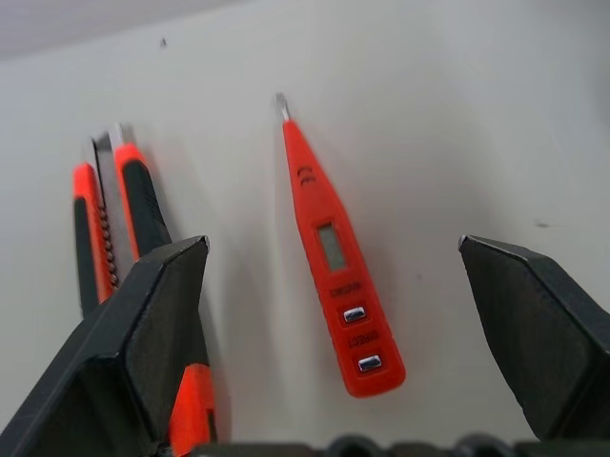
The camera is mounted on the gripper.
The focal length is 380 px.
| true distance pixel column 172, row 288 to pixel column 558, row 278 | 7 centimeters. |
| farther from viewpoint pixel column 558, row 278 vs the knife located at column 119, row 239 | The knife located at column 119, row 239. |
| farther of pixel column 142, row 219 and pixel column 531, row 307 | Pixel column 142, row 219. |
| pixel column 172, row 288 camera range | 8 centimeters. |
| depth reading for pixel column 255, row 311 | 13 centimeters. |
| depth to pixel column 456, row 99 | 15 centimeters. |
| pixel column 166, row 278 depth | 7 centimeters. |
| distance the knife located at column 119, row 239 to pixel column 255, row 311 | 6 centimeters. |
